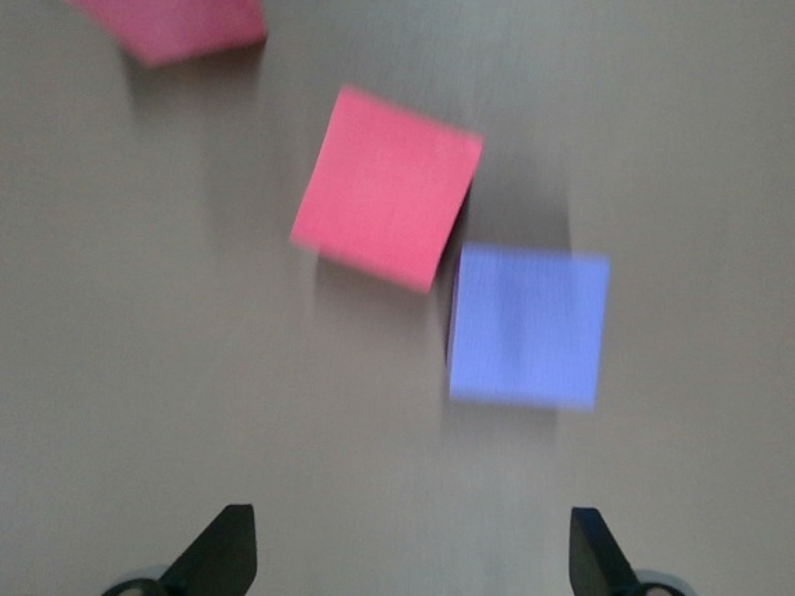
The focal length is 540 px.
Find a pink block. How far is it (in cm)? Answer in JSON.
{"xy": [394, 171], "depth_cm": 20.9}
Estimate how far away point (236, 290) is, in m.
0.27
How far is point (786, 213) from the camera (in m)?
0.27
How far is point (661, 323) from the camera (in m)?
0.28
